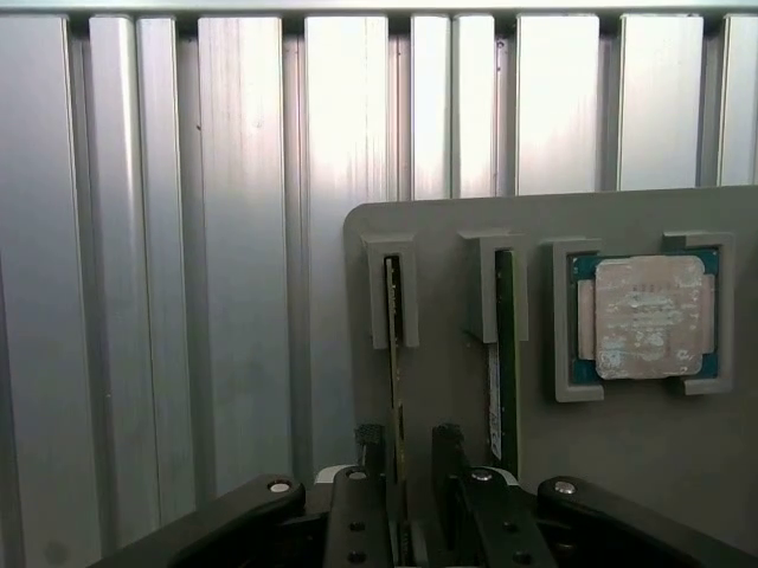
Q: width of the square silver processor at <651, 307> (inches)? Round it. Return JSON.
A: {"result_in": 2}
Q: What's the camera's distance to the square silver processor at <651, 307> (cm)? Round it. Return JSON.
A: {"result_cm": 16}
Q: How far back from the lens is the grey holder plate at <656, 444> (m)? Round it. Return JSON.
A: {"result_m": 0.18}
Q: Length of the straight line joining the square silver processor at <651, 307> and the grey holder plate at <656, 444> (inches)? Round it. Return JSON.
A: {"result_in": 2}
